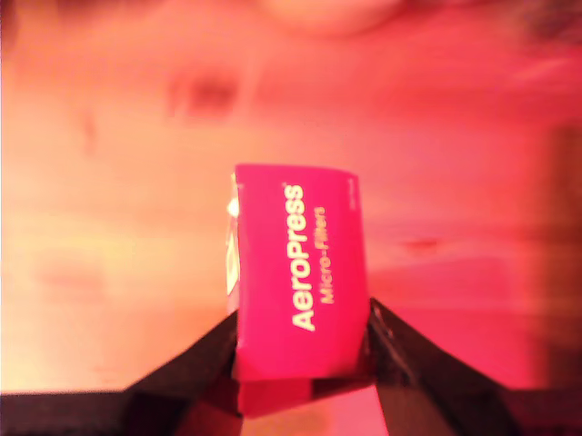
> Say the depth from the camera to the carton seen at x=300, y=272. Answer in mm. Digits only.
111
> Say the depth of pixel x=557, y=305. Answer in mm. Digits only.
265
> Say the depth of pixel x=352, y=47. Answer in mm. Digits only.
337
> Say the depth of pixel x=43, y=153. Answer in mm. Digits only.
288
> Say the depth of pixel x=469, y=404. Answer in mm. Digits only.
62
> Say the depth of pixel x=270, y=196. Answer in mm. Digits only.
118
